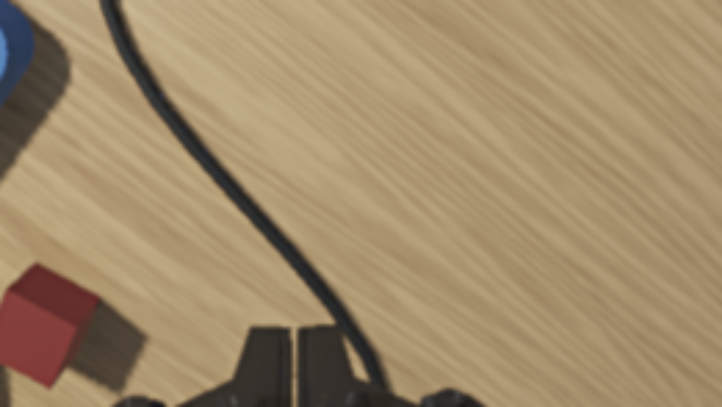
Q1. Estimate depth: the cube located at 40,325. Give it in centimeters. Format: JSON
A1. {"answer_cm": 35.1}

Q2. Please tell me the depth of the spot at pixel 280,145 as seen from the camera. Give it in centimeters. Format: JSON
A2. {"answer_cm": 36.1}

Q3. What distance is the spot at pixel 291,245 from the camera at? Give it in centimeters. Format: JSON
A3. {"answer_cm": 36.8}

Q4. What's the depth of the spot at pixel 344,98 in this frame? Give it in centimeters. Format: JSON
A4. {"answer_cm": 35.4}

